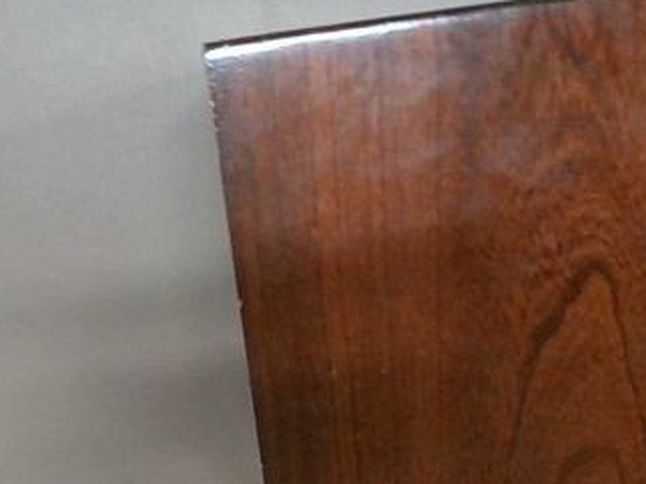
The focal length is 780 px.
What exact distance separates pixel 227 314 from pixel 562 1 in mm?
314

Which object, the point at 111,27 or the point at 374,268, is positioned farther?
the point at 111,27

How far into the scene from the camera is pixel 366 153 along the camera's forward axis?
13.20 inches

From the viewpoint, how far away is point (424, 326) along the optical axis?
352 mm

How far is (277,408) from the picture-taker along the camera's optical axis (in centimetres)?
35.1

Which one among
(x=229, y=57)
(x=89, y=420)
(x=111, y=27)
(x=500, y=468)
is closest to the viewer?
(x=229, y=57)

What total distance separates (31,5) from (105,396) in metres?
0.281

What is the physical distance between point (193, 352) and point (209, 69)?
28.5 centimetres

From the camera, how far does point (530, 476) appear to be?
0.371m

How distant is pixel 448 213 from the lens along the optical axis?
34.4 cm

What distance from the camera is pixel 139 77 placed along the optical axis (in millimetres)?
522

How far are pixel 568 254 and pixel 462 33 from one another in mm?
106

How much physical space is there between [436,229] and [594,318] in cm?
8.2

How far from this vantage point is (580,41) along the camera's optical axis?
33.7 centimetres

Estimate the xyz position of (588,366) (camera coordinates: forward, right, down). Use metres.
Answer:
(0.364, 0.118, 0.056)

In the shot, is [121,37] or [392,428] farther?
[121,37]

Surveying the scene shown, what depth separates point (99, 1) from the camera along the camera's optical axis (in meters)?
0.510

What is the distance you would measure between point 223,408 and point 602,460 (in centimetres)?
28.1

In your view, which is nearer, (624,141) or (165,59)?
(624,141)

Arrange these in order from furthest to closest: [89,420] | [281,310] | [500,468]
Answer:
[89,420] → [500,468] → [281,310]

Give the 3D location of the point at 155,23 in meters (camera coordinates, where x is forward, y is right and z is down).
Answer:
(0.517, -0.113, -0.147)

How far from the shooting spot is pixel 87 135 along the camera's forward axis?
0.525m

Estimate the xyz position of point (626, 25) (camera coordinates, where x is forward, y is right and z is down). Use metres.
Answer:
(0.338, 0.123, -0.088)
